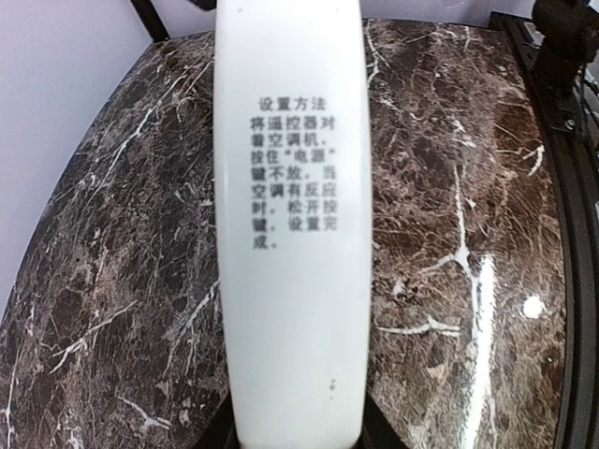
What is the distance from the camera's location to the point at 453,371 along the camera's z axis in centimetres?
22.0

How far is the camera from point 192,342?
0.278m

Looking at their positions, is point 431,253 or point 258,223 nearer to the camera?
point 258,223

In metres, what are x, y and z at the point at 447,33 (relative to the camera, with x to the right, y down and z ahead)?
(0.250, -0.308, 0.409)

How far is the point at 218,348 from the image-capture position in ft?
0.889

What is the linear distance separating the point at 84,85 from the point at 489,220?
2.237 ft

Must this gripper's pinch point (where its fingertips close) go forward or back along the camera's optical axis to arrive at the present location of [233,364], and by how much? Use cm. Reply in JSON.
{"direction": "back", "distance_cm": 3.5}

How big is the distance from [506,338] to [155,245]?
361mm

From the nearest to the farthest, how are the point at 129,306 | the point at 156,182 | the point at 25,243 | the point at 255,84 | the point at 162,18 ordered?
the point at 255,84 < the point at 129,306 < the point at 156,182 < the point at 25,243 < the point at 162,18

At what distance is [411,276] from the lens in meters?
0.264

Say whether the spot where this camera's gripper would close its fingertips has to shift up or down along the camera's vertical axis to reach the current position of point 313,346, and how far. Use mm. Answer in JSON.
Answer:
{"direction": "up", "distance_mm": 31}

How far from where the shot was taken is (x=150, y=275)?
320 millimetres

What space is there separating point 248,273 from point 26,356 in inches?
18.29

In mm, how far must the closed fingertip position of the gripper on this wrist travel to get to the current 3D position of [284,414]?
37

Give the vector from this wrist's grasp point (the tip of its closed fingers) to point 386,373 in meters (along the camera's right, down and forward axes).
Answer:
(0.073, 0.065, 0.140)

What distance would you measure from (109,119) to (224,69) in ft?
1.824

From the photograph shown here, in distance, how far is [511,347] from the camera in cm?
21.5

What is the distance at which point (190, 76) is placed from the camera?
479 mm

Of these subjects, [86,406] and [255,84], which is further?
[86,406]

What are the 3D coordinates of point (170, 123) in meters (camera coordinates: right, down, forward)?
(-0.176, -0.148, 0.429)

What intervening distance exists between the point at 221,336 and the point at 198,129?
10.68 inches

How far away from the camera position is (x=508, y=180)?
28.1 centimetres

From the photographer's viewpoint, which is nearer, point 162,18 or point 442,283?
point 442,283

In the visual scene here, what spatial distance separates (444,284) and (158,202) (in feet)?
1.057

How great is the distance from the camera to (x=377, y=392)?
8.95 inches

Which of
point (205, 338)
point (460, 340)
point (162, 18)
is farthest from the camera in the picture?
point (162, 18)

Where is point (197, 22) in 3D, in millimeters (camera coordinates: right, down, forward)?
(-214, -462, 610)
